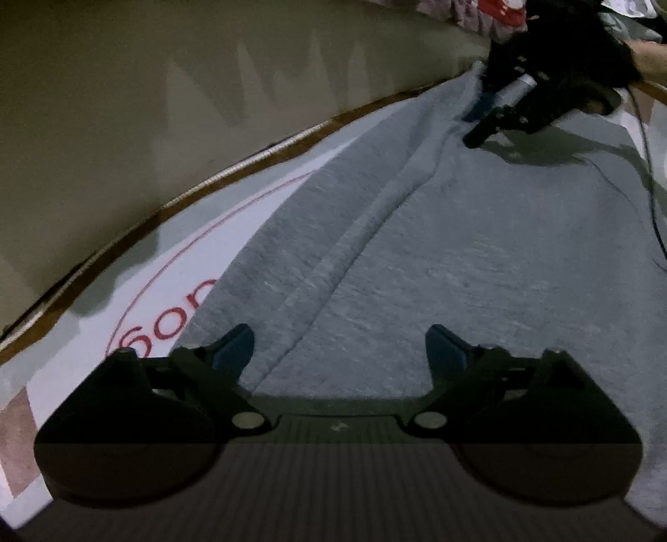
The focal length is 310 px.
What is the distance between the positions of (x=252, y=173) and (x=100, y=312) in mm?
162

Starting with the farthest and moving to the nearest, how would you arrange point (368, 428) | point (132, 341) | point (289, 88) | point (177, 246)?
1. point (289, 88)
2. point (177, 246)
3. point (132, 341)
4. point (368, 428)

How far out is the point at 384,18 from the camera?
9.92 inches

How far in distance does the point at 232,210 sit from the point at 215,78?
103 mm

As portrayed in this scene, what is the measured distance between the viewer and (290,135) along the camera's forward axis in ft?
0.91

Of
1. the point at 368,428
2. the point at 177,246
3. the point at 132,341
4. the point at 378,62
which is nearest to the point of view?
the point at 368,428

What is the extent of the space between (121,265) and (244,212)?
0.336 feet

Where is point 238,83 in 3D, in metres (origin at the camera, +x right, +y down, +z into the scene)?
(-0.077, -0.138, 0.205)

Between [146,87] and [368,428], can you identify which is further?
[146,87]

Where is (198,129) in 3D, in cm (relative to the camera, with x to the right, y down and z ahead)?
(-10.6, -10.0, 20.5)

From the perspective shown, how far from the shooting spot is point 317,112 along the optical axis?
28.4cm

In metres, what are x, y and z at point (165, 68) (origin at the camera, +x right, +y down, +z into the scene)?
(-0.115, -0.128, 0.154)

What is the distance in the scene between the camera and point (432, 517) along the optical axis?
1.34 inches

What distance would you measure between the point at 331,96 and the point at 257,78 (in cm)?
9.2

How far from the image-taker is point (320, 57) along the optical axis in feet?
0.79

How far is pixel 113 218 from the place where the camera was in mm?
189

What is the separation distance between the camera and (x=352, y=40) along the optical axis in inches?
9.78

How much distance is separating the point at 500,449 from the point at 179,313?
0.17m

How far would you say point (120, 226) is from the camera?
0.20 m

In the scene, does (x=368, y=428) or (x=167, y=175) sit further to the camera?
(x=167, y=175)

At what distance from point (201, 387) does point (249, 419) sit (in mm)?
22

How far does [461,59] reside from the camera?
16.07 inches

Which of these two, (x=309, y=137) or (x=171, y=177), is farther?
(x=309, y=137)
